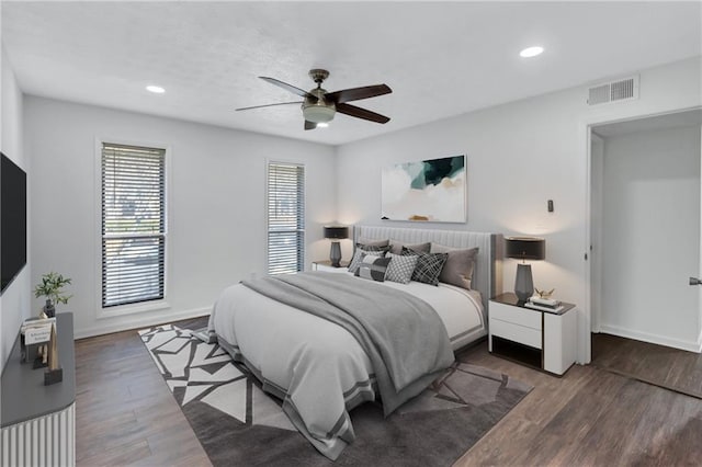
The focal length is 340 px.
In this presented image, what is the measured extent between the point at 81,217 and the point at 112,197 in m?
0.39

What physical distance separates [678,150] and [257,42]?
13.7 ft

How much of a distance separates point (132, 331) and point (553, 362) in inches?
181

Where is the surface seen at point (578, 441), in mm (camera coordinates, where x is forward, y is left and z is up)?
(2186, -1443, -1318)

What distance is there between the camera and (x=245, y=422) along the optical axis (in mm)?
2365

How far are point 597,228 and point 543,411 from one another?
252 centimetres

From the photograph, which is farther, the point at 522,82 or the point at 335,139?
the point at 335,139

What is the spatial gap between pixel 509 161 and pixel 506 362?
2.16m

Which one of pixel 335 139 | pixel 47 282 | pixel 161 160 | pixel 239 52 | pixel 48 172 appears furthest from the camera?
pixel 335 139

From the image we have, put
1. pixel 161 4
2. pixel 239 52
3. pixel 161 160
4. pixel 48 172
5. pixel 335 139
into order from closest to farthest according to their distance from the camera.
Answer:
pixel 161 4 < pixel 239 52 < pixel 48 172 < pixel 161 160 < pixel 335 139

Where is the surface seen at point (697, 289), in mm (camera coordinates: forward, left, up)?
(3406, -3419, -558)

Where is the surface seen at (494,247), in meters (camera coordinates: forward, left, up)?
(3.89, -1.61, -0.15)

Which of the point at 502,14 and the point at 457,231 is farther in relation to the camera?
the point at 457,231

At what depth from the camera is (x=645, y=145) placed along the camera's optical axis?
371 centimetres

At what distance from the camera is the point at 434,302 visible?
10.7 ft

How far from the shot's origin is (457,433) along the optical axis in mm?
2254

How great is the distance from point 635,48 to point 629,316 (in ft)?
9.39

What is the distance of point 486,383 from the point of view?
2.91 metres

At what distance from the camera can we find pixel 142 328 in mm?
4281

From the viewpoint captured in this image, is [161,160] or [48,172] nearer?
[48,172]

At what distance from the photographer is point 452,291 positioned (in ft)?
11.9

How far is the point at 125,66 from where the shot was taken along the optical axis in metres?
2.88

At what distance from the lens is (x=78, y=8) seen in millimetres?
2088
